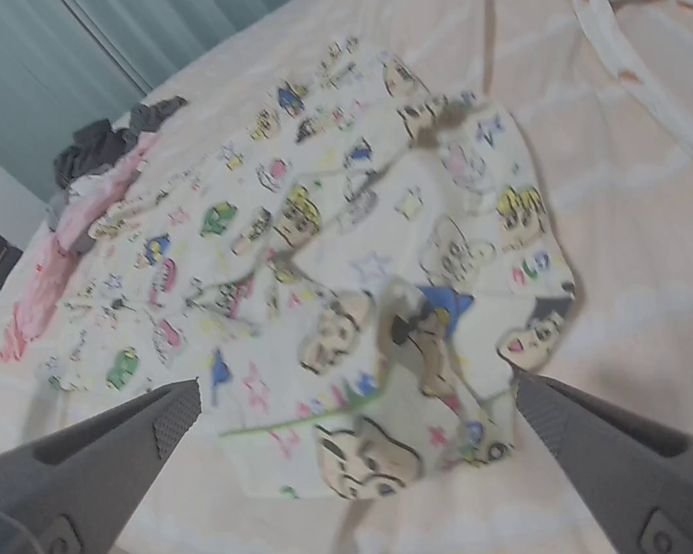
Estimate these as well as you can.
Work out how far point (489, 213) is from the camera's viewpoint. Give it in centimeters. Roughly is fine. 19 cm
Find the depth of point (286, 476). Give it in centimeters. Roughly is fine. 16 cm
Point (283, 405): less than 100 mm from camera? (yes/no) no
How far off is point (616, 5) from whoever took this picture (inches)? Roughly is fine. 9 in
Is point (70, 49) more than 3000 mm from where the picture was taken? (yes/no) no
